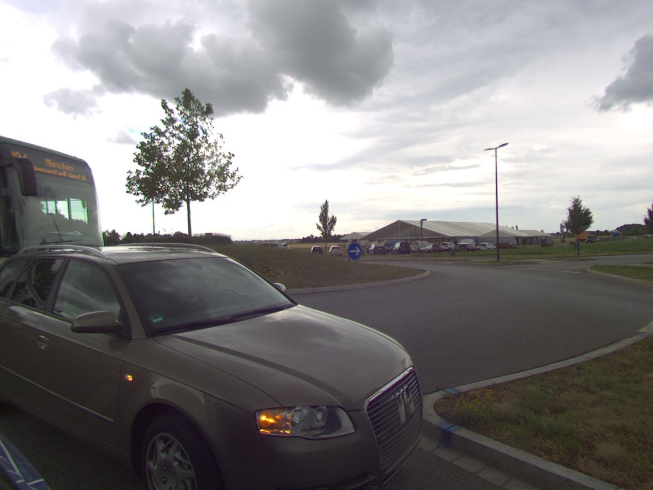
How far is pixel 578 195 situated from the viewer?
4226cm

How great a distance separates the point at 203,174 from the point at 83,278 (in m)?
15.9

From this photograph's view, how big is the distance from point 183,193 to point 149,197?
1642mm

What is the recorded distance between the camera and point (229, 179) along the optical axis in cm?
1999

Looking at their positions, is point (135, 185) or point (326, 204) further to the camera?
point (326, 204)

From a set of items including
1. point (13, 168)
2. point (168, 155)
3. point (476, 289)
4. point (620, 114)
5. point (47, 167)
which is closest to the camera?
point (620, 114)

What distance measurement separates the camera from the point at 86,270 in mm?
3214

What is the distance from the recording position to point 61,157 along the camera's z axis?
293 inches

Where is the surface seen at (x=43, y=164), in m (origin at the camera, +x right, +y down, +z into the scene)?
(-4.85, -1.34, 6.95)

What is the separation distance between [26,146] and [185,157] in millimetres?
13577

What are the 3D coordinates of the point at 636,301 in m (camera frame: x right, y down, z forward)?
(7.14, 1.25, 9.40)

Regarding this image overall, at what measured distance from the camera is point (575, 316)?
24.8 ft

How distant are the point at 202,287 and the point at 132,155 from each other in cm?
1950

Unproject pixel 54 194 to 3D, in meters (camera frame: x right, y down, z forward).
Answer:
(-4.78, -0.87, 7.15)

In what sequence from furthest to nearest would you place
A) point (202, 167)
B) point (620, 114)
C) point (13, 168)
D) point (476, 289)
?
point (202, 167) > point (476, 289) > point (13, 168) > point (620, 114)

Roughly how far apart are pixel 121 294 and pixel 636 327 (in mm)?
7550

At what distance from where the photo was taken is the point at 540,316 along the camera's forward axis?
7533 millimetres

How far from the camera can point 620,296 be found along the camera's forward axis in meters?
10.4

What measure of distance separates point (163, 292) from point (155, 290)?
89mm

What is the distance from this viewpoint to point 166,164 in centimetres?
2005

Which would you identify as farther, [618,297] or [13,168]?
[618,297]

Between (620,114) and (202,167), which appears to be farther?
(202,167)

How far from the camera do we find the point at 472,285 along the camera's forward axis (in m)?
13.2
